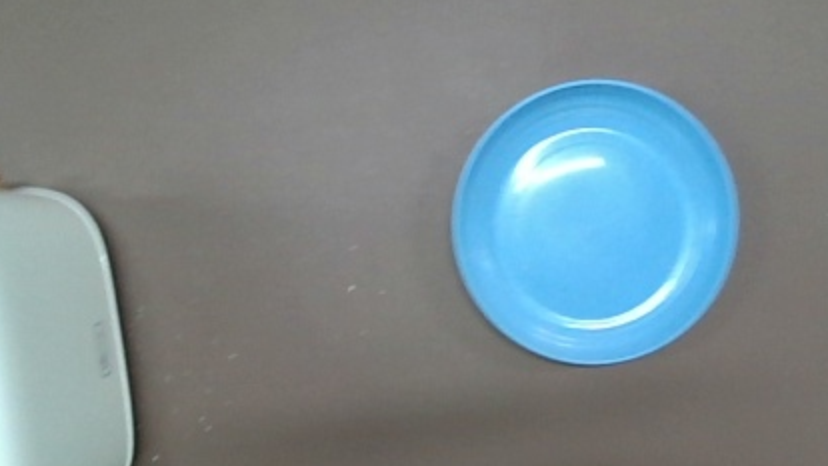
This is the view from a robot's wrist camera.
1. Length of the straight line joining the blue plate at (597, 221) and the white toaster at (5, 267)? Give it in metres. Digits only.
0.382
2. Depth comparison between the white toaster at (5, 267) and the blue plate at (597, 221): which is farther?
blue plate
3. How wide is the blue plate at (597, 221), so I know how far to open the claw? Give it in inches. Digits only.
7.8
